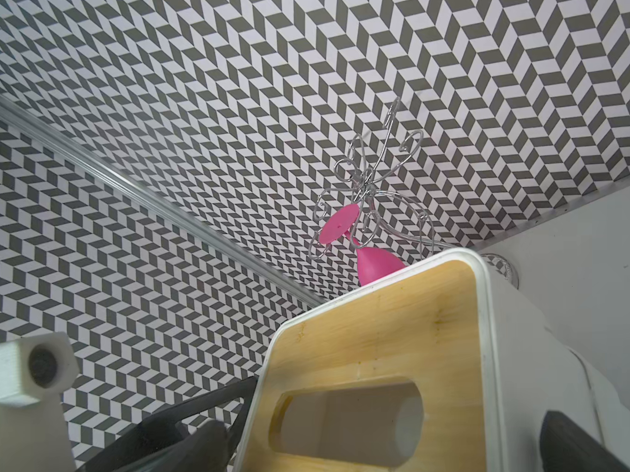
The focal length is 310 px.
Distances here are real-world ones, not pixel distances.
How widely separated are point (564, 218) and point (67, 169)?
103.0 cm

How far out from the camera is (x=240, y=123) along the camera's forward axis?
2.045 ft

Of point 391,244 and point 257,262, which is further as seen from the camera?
point 257,262

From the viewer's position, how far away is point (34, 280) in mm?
682

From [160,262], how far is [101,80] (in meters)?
0.372

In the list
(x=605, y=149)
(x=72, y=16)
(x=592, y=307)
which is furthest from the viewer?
(x=72, y=16)

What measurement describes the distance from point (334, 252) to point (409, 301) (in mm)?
683

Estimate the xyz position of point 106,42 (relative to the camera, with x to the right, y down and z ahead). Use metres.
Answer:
(-0.341, -0.298, 0.590)

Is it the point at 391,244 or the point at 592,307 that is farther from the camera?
the point at 391,244

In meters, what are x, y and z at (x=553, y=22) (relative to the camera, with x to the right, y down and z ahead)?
(0.296, -0.248, 0.362)

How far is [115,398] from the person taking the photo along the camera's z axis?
66.9cm

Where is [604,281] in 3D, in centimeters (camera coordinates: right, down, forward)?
(41.8, 6.1, 39.3)

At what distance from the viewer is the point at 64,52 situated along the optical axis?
0.632 meters

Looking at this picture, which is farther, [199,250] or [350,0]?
[199,250]

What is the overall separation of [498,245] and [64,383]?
25.36 inches

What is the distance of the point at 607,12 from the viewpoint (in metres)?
0.336

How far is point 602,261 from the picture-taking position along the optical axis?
409mm

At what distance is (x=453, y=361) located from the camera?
0.102 m

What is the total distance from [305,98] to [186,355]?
60.9 centimetres

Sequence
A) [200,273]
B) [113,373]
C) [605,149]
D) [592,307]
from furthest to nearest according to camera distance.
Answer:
[200,273], [113,373], [605,149], [592,307]

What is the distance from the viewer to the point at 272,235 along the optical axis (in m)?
0.846

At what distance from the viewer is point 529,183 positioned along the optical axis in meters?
0.510
